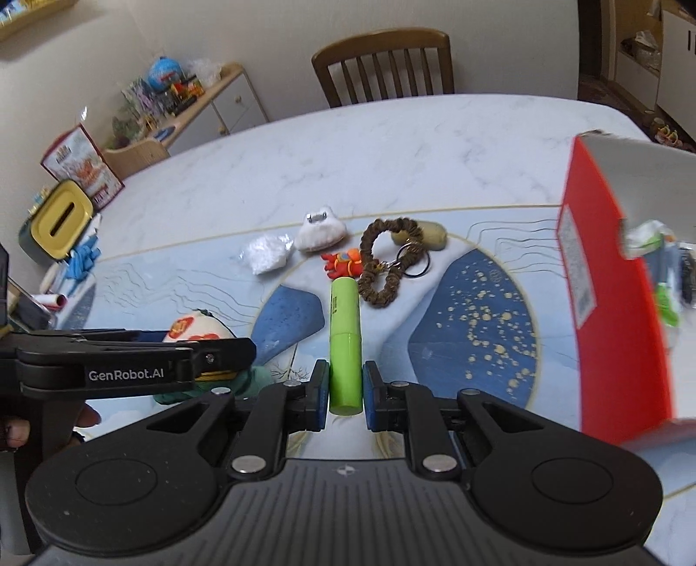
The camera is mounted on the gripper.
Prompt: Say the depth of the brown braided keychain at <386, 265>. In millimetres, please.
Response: 292 mm.

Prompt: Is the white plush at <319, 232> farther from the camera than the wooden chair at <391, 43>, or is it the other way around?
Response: The wooden chair.

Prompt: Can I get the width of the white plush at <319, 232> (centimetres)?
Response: 5.2 cm.

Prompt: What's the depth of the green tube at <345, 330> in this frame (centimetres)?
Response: 15.4 cm.

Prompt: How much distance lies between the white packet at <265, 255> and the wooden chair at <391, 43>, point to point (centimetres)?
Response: 93.4 cm.

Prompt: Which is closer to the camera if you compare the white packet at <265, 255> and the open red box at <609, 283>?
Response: The open red box.

